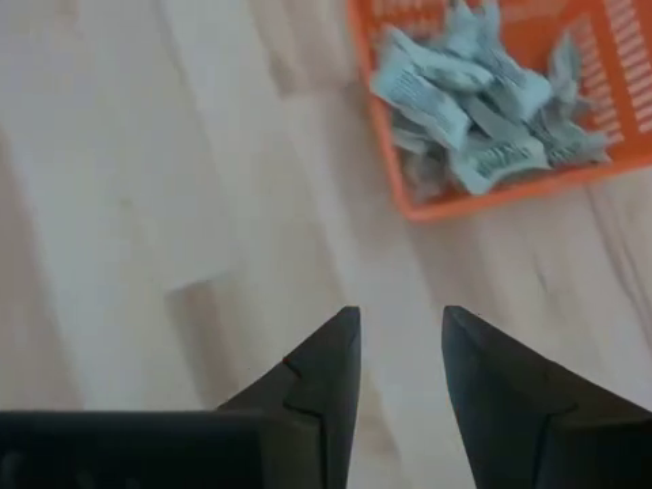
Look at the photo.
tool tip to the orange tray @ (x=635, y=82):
0.21 m.
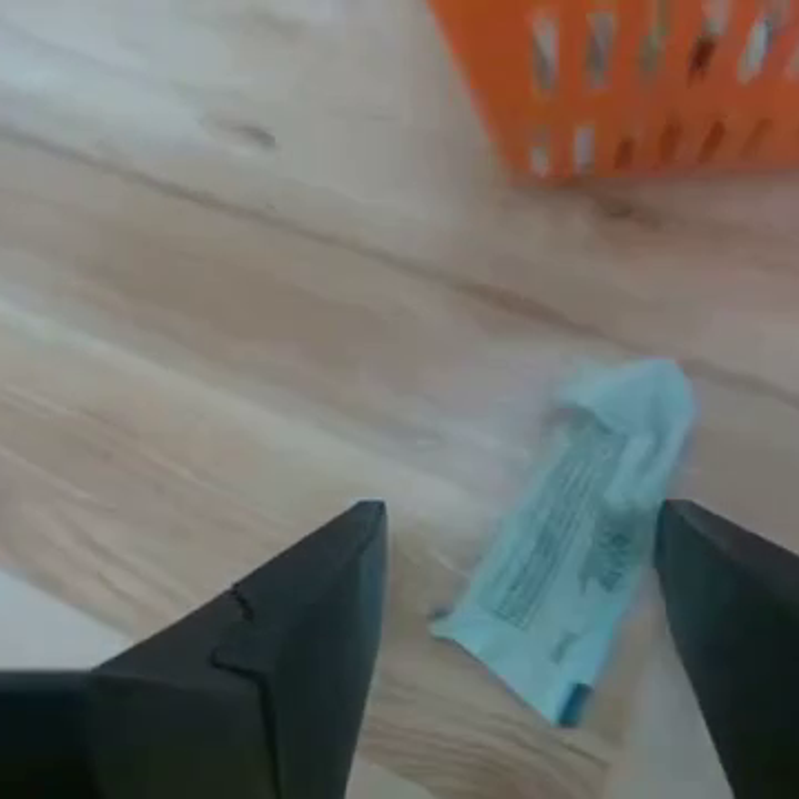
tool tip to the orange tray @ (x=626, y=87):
0.07 m.
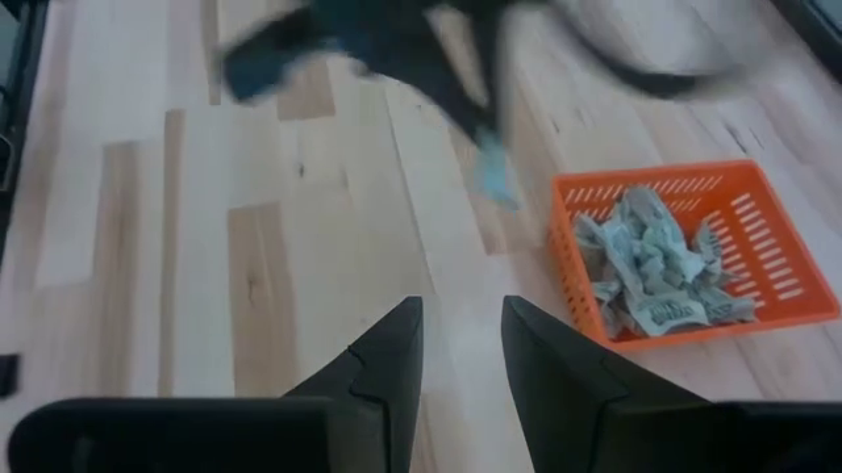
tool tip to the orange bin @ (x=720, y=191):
0.29 m.
